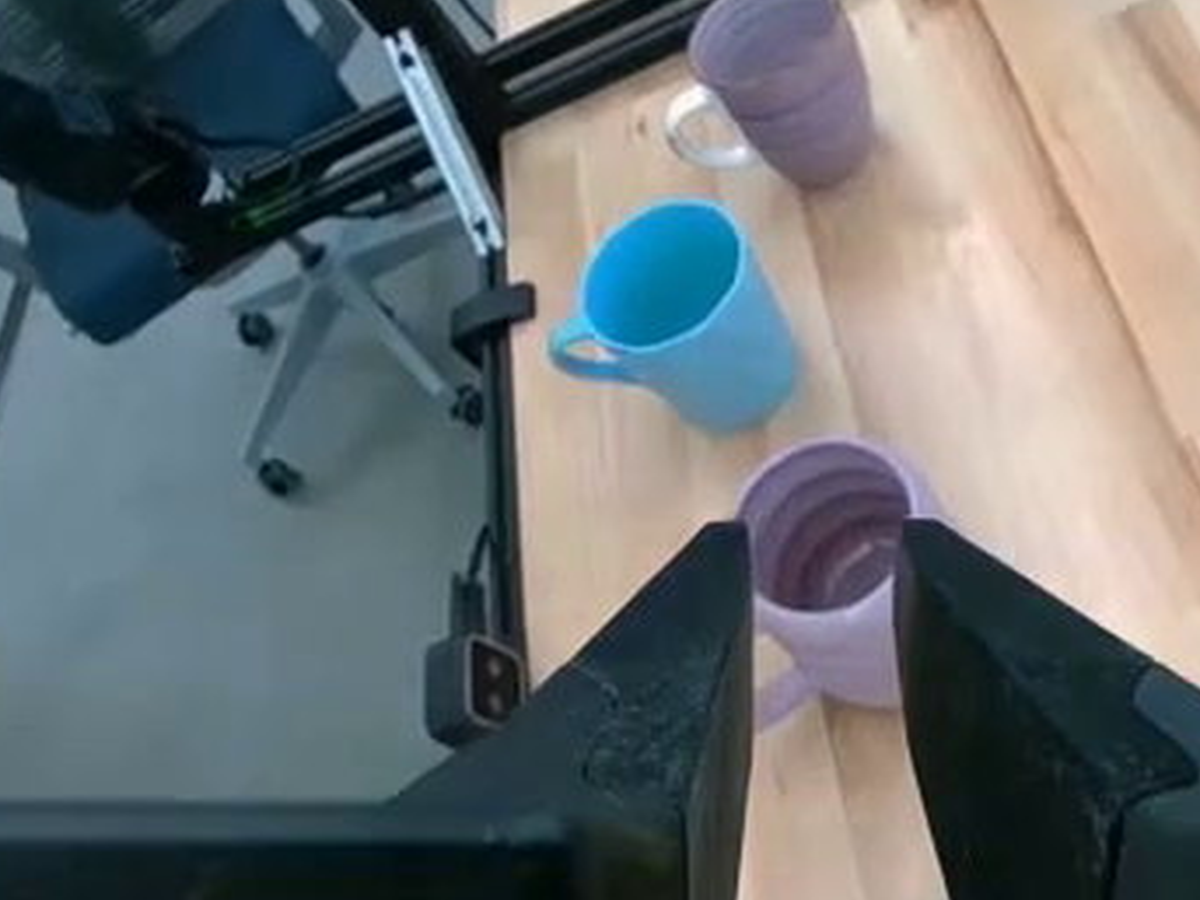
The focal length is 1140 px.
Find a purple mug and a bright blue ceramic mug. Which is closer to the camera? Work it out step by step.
Purple mug: pixel (830, 499), depth ≈ 48.0 cm
Bright blue ceramic mug: pixel (722, 337), depth ≈ 53.5 cm
Comparison: 48.0 < 53.5
Closer: purple mug
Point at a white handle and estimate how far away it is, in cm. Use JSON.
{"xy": [715, 155], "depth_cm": 65.0}
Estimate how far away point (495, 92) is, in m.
0.806
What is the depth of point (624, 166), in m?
0.748
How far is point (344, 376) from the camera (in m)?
2.042
